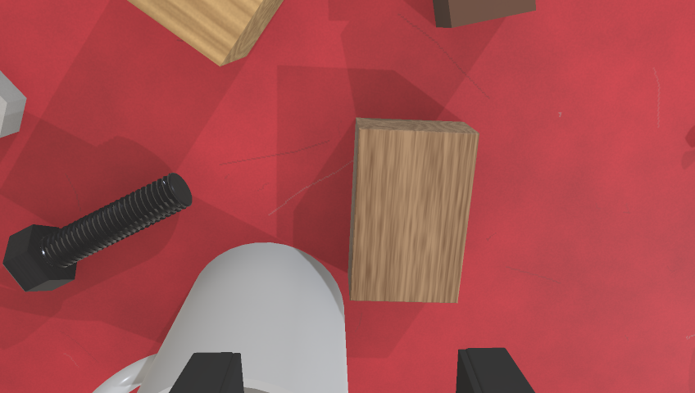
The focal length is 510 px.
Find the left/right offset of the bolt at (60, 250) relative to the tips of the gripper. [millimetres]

Left 117 mm.

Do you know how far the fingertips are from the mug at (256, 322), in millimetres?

60 mm.

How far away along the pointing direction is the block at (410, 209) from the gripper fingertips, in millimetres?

91 mm.

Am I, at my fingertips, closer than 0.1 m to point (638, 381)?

Nope.

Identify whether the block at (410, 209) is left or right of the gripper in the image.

Right.

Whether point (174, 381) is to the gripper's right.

Nope.

